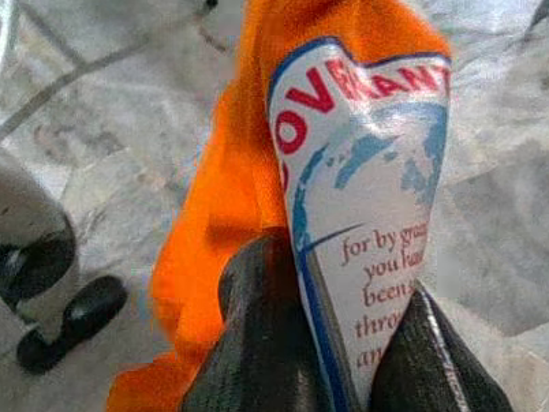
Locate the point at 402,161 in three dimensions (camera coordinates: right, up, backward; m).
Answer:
(0.015, 0.005, -0.064)

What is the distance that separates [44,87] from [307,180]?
43.88 inches

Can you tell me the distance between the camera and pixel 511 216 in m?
1.033

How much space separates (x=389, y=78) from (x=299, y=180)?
1.7 cm

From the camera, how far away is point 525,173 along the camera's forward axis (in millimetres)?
1082

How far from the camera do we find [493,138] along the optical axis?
1.119 metres

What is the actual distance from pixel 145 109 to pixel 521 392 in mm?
825

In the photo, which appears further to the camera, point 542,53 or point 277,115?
point 542,53

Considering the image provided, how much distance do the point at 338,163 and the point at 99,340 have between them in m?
0.855

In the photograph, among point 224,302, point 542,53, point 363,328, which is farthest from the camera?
point 542,53

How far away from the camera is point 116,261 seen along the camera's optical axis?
91.2 cm

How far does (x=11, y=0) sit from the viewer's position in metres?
0.942

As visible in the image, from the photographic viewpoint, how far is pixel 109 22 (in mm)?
1161

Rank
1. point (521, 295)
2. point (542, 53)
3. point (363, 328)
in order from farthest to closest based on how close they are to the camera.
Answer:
point (542, 53), point (521, 295), point (363, 328)

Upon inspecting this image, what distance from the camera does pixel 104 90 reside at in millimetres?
1075

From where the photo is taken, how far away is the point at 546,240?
39.96 inches

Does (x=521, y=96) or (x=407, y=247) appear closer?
(x=407, y=247)

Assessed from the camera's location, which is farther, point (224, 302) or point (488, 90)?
point (488, 90)

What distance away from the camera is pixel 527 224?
1028 mm

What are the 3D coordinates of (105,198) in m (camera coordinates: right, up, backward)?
(-0.290, 0.011, -0.966)

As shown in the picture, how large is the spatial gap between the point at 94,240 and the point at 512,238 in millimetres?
740

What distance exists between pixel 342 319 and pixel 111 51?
3.797 feet

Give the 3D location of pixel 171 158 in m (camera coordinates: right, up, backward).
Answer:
(-0.186, 0.083, -1.016)
